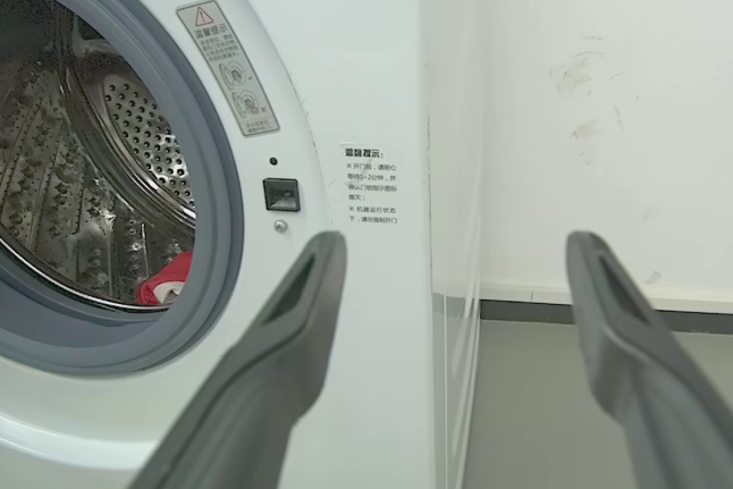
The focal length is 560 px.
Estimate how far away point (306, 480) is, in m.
0.442
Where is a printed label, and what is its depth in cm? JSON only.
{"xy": [201, 16], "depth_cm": 32.4}
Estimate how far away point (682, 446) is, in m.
0.069
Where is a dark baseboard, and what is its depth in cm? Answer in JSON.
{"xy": [498, 311], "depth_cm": 108.4}
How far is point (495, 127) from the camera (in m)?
0.944
